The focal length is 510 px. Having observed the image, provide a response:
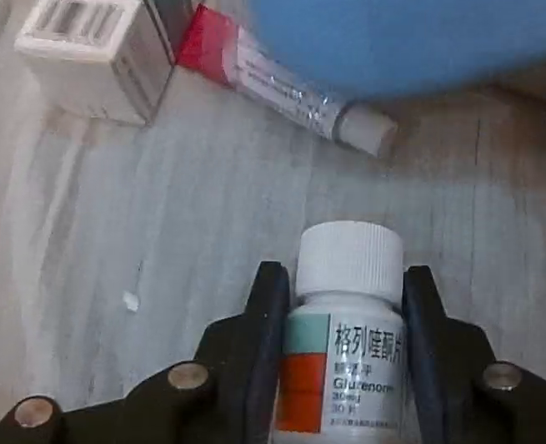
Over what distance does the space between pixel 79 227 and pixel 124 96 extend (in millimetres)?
39

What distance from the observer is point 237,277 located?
0.134 metres

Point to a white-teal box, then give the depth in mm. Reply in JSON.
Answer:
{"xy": [108, 19], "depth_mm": 124}

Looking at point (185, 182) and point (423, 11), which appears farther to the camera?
point (185, 182)

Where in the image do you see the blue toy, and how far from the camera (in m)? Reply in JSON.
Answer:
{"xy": [508, 2], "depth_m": 0.085}

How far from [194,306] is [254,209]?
1.22 inches

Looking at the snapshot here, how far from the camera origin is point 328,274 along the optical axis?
0.113m

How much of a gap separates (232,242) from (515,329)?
0.258ft

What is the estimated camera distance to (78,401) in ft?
0.407

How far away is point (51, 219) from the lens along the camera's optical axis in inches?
5.60

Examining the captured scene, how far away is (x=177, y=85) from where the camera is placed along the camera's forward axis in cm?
15.6

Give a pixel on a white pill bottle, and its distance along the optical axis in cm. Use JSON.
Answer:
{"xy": [342, 361], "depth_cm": 10.1}

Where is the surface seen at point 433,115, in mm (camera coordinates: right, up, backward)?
(48, 31, -146)

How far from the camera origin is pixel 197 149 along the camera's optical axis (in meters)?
0.148

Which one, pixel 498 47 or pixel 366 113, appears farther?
pixel 366 113

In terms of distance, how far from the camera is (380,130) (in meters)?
0.135

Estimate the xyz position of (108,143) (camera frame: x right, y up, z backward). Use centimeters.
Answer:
(-5.1, 2.2, -15.0)

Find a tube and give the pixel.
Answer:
(292, 86)

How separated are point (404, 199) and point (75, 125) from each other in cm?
10.3

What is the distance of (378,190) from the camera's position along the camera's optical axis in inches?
5.48
